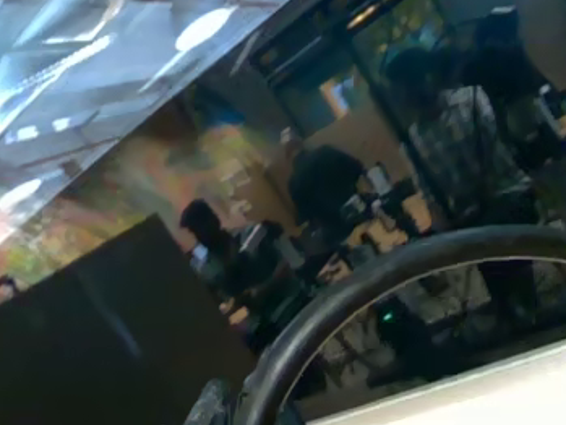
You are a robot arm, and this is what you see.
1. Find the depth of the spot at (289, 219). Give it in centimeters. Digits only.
85.3
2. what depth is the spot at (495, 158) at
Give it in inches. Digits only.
27.4
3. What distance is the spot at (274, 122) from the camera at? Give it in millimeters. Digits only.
828
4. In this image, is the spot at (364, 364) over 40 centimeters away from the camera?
yes
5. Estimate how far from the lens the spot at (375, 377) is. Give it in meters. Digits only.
0.818
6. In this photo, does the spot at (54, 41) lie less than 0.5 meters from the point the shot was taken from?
no
